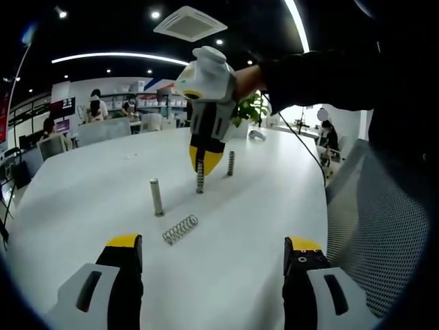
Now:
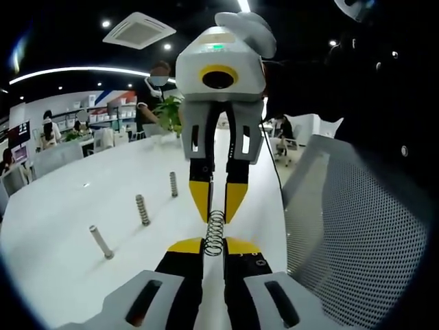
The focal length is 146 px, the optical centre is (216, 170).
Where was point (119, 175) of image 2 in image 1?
[172, 152]
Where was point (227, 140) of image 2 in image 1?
[276, 139]
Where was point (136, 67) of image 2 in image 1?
[188, 59]
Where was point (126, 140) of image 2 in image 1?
[174, 127]
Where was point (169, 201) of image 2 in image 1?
[225, 178]
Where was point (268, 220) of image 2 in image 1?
[313, 208]
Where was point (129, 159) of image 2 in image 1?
[181, 141]
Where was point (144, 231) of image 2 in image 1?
[199, 198]
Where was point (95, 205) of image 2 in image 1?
[146, 171]
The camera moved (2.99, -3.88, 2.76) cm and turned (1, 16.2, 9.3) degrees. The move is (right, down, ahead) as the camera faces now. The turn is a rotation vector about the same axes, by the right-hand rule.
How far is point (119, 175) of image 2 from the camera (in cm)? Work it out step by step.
In image 1: (172, 152)
Lens distortion: too large to triangulate
Depth ≈ 43.7 cm
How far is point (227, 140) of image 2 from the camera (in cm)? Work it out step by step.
In image 1: (276, 139)
Lens distortion: too large to triangulate
Depth ≈ 104.3 cm
